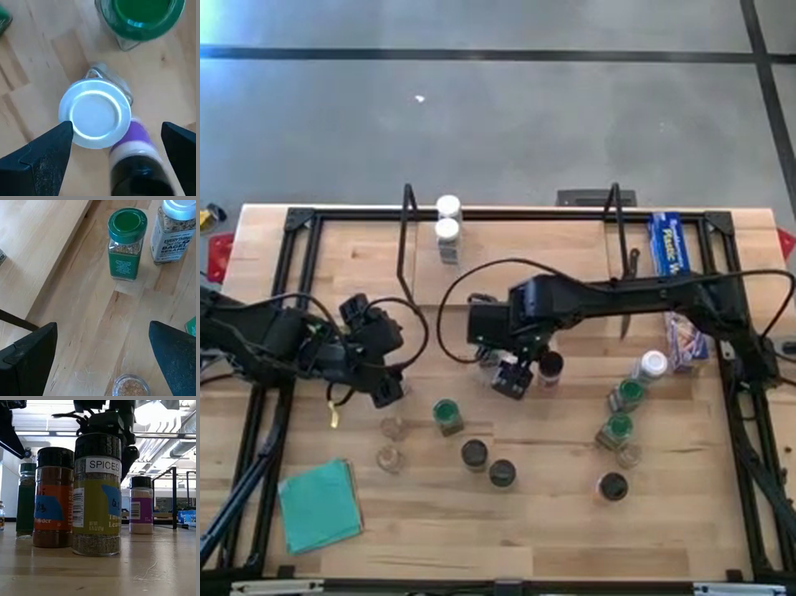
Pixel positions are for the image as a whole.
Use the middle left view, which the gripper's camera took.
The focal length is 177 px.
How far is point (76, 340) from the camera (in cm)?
26.9
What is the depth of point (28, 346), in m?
0.071
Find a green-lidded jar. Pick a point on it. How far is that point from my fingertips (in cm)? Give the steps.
Where the fingertips would meet: at (101, 330), depth ≈ 11.0 cm
Green-lidded jar: at (126, 244), depth ≈ 20.2 cm
Forward = object depth − fingertip depth = 20.2 − 11.0 = 9.2 cm
Right of the fingertips ≈ 3.7 cm
Down from the fingertips ≈ -8.3 cm
Straight-line distance = √(forward² + right² + down²) = √(9.2² + 3.7² + (-8.3)²) = 12.9 cm
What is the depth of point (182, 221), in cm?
20.7
